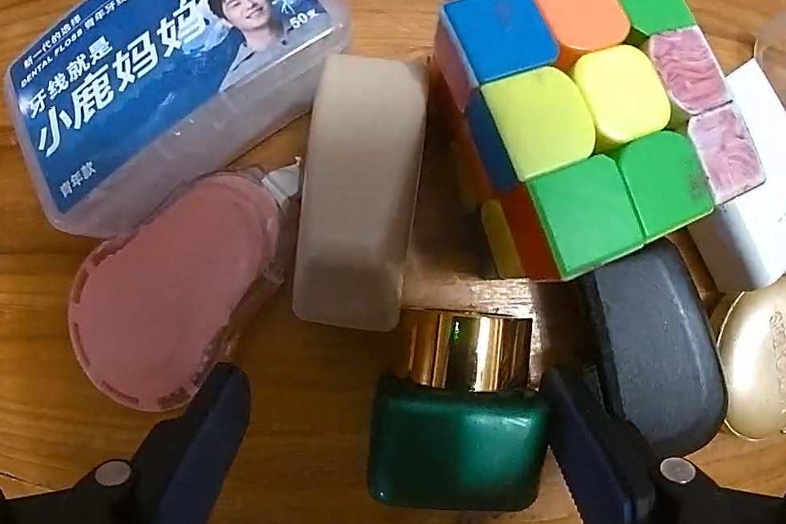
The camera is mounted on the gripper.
Of the beige box @ (359, 193) and the blue floss box @ (167, 62), which is physically wider?
blue floss box
Which way across the photo must the gold cap @ (468, 351) be dragged so that it reaches the pink round dispenser? Answer right or left.
left
For the gold cap @ (468, 351), the stationary target, which direction must the gold compact be moved horizontally in the image?
left
